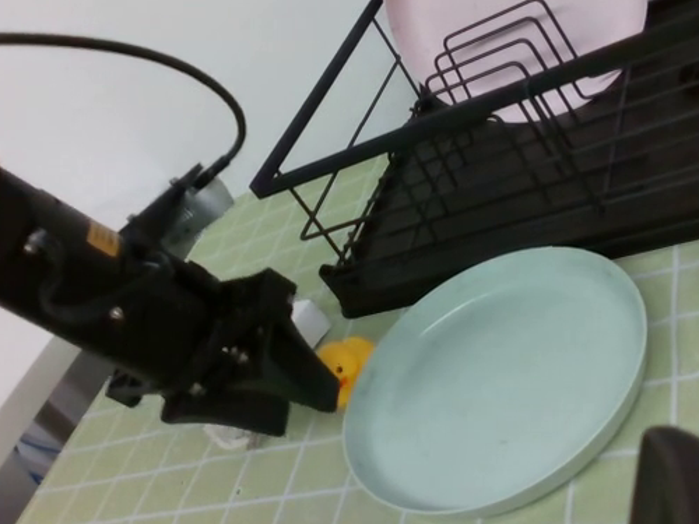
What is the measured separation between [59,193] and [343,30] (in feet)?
1.625

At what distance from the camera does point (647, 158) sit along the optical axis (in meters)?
0.532

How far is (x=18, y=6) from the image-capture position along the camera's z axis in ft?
3.023

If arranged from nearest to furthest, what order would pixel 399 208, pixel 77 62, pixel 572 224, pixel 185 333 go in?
1. pixel 185 333
2. pixel 572 224
3. pixel 399 208
4. pixel 77 62

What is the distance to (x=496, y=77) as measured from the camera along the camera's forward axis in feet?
2.128

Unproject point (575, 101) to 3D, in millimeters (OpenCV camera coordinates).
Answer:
(168, -120, 632)

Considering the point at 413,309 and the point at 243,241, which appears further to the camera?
the point at 243,241

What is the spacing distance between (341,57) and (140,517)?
39.3cm

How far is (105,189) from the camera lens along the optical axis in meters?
1.083

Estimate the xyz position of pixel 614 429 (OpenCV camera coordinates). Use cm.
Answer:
(12.7, 8.0, 40.6)

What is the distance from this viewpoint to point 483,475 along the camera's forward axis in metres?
0.442

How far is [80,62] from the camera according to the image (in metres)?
0.951

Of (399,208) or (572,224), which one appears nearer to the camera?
(572,224)

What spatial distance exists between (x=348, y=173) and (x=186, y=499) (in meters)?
0.341

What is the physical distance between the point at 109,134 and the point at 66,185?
12.9 centimetres

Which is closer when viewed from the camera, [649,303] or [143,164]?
[649,303]

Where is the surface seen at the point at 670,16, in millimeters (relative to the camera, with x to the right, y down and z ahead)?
(250, -192, 664)

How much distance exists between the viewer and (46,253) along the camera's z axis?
0.379 metres

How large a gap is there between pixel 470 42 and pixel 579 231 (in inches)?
7.84

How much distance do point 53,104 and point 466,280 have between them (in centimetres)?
65.2

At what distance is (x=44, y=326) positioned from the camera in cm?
39.0

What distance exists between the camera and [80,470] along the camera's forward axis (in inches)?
27.15

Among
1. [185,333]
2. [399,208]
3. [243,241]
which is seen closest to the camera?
[185,333]
